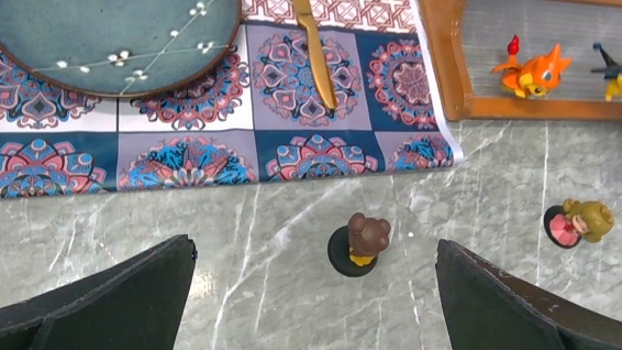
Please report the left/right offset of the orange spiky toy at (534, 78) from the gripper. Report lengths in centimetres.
I'd say 19.9 cm right.
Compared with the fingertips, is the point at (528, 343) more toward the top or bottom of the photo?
The point at (528, 343) is nearer the bottom of the photo than the fingertips.
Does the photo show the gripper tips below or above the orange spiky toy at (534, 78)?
The gripper tips appear below the orange spiky toy at (534, 78) in the photo.
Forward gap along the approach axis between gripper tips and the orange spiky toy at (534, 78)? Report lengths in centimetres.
27.3 cm more.
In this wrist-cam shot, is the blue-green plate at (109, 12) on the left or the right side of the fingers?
Left!
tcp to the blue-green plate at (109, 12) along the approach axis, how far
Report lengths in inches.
Around 11.4 in to go.
